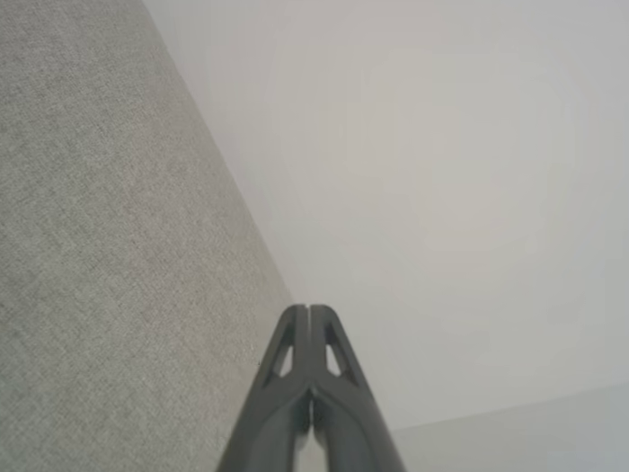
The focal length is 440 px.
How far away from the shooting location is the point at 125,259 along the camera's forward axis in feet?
0.756

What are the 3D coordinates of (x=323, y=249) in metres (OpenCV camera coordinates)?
(0.015, 0.021, 0.683)

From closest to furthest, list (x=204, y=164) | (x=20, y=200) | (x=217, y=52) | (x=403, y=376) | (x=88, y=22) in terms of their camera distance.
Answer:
1. (x=20, y=200)
2. (x=88, y=22)
3. (x=204, y=164)
4. (x=217, y=52)
5. (x=403, y=376)

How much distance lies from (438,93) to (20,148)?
1.555 feet

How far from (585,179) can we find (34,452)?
63.3 cm

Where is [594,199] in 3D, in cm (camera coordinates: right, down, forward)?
(37.3, -4.9, 57.9)

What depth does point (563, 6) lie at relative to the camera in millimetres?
462

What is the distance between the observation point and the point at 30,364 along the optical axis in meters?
0.165

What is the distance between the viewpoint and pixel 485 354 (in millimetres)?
751

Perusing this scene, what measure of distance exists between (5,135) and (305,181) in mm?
462

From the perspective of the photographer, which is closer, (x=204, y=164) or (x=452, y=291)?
(x=204, y=164)

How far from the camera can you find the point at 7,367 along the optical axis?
15.7 centimetres

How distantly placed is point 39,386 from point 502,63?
0.537 m

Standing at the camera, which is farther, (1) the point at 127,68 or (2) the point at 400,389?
(2) the point at 400,389

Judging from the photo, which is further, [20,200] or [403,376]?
[403,376]

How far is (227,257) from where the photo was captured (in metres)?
0.346

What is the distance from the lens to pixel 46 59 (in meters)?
0.225

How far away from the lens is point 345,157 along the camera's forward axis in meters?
0.608

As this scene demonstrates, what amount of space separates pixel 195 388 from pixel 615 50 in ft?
1.789

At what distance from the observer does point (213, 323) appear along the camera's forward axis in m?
0.291

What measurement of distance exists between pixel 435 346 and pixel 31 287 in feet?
2.243

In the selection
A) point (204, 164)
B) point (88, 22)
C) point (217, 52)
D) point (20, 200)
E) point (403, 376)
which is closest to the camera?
point (20, 200)

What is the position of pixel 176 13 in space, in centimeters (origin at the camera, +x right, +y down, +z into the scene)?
(-16.9, -27.3, 53.9)
